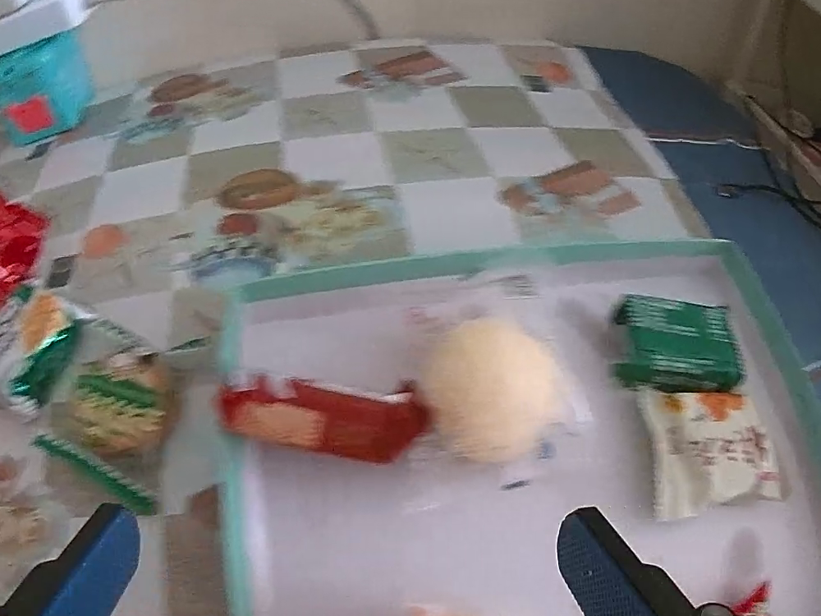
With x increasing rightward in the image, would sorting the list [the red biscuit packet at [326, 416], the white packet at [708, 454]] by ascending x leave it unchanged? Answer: yes
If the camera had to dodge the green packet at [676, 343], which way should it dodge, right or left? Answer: left
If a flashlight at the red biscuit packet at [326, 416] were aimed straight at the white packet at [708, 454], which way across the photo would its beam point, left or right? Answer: right
